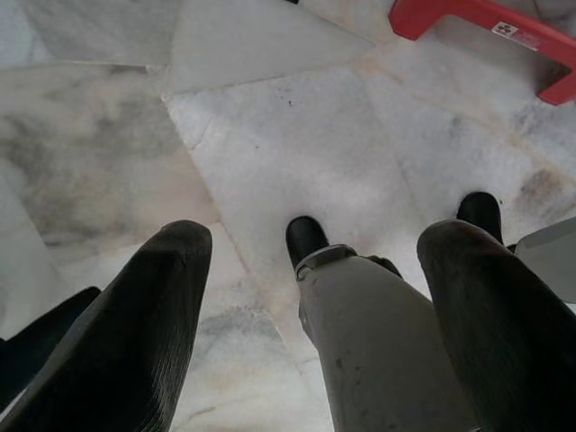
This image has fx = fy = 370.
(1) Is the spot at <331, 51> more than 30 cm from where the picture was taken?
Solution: yes
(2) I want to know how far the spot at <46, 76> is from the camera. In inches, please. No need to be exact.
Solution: approx. 24 in
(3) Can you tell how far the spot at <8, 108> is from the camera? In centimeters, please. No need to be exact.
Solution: approx. 62 cm
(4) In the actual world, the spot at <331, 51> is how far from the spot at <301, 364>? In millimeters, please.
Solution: approx. 543 mm
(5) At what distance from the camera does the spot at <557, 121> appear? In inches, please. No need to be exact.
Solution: approx. 24 in
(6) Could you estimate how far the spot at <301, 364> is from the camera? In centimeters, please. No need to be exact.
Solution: approx. 66 cm
